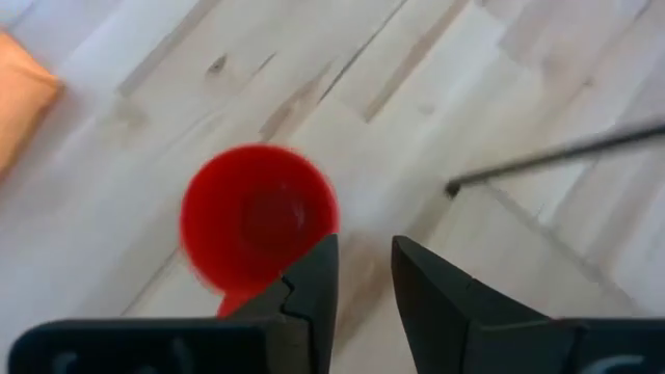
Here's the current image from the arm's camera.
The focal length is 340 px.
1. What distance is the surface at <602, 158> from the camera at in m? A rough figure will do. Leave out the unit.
0.32
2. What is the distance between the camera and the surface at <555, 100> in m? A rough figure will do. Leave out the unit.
0.31
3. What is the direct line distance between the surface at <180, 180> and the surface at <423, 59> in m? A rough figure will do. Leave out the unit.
0.24
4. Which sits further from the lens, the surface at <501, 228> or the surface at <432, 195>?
surface at <432, 195>
